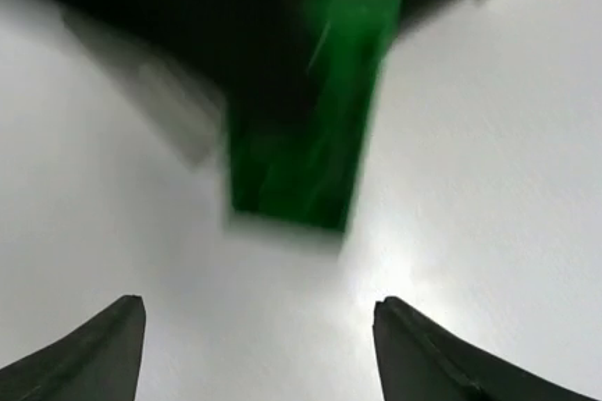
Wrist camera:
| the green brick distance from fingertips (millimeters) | 39 |
